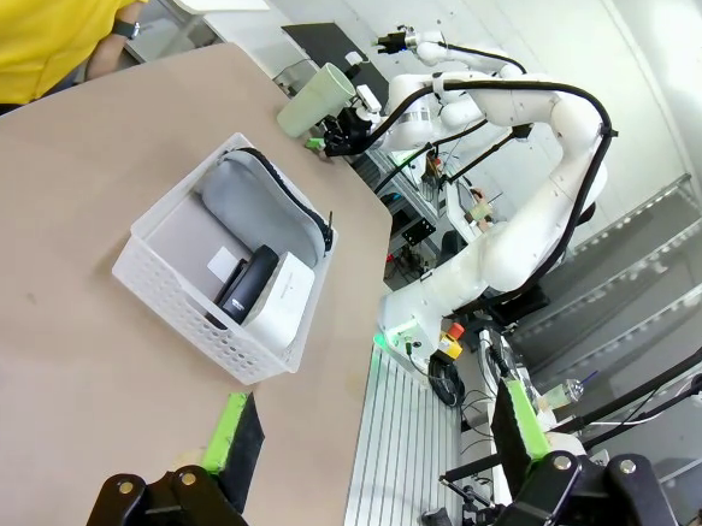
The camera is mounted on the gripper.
What's the 3D distance the cup at [317, 100] to the basket at [188, 318]?
Answer: 569mm.
Given point [275, 119] and the basket at [188, 318], return the one closer to the camera.
Answer: The basket at [188, 318].
Please report the distance between the lens and the cup at [317, 100].
Answer: 825mm.
Point [12, 321]: less than 590mm from camera? (yes/no)
Answer: Yes.
Need depth of point [643, 83] from the camera.
Answer: 2323mm.
What distance separates point [107, 270] from the camera?
Answer: 395mm.
How far away does point [676, 326] sit from the point where this was shot?
Answer: 2043mm.
Would point [641, 325] be farther from the viewpoint than point [644, 178]? (yes/no)
Answer: No.
